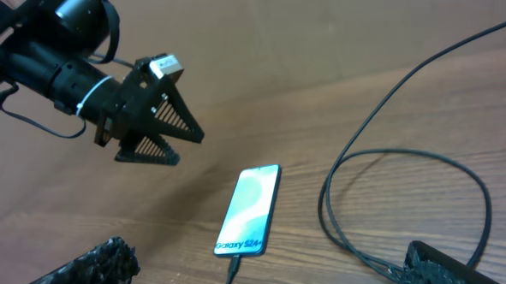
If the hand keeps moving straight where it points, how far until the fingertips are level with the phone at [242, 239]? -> About 0.216m
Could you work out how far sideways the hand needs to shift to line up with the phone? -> Left by 0.040m
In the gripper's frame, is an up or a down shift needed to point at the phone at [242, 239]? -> Down
